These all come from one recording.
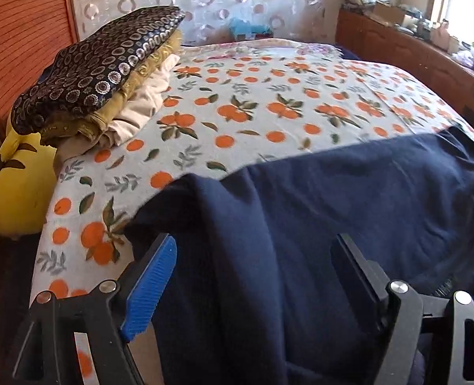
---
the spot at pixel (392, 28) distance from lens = 47.5 in
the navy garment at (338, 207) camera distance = 7.3 in
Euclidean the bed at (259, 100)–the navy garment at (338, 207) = 7.9 in
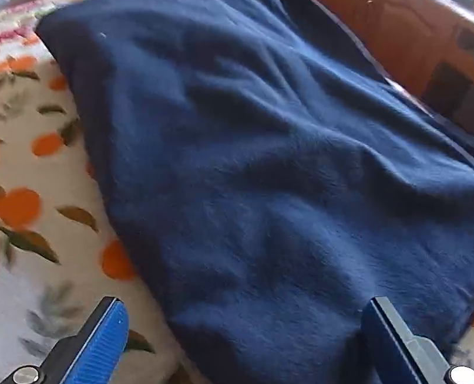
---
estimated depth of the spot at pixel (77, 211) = 6.3 in
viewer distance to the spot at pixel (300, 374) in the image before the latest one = 4.2 in
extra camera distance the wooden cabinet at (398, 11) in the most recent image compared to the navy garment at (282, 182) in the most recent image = 39.5 in
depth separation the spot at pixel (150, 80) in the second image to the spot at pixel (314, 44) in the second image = 3.5 in
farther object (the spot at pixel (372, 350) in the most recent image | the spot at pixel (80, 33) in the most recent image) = The spot at pixel (80, 33) in the most recent image
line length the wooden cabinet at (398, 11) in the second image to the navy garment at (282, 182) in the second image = 53.1 in
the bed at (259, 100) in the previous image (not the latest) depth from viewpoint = 12.6 in
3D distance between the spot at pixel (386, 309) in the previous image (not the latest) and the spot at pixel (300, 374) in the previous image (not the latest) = 3.1 in
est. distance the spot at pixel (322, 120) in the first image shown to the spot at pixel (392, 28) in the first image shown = 68.1 in
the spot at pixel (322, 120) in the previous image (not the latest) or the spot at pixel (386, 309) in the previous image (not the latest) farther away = The spot at pixel (322, 120) in the previous image (not the latest)
